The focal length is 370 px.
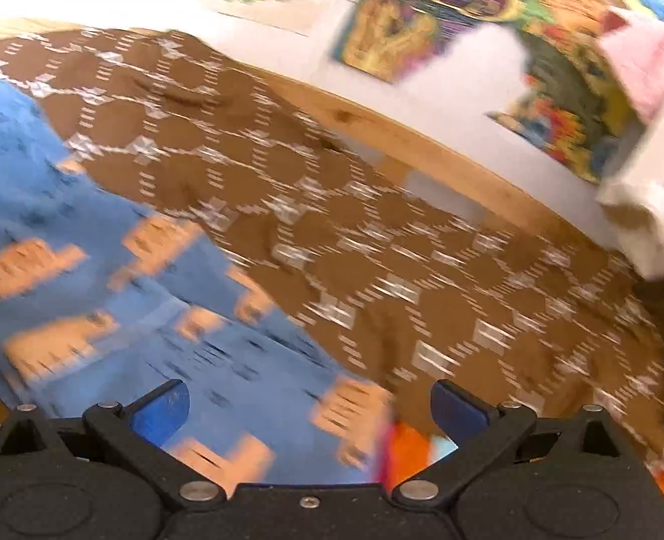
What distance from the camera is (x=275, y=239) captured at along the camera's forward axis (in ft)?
1.22

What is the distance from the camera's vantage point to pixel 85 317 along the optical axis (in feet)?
0.67

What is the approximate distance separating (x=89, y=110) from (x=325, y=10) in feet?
1.54

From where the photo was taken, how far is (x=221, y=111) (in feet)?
1.47

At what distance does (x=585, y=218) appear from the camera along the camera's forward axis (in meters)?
0.57

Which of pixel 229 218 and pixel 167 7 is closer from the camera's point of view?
pixel 229 218

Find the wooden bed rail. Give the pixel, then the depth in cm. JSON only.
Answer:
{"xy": [431, 146], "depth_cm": 54.9}

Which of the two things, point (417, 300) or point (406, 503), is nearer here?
point (406, 503)

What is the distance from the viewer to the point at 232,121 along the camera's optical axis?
45.4 centimetres

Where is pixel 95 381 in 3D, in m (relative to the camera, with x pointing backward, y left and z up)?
(-0.169, 0.129, -0.060)

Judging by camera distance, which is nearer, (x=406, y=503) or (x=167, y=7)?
(x=406, y=503)

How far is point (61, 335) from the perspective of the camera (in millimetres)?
184

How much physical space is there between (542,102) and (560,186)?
154 mm

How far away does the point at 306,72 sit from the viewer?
24.24 inches

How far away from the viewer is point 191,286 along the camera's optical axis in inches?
10.88

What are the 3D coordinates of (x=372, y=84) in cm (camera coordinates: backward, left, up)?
(-60.0, -7.4, 32.7)

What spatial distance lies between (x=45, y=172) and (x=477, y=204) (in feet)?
1.87

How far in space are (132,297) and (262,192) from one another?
0.632 ft
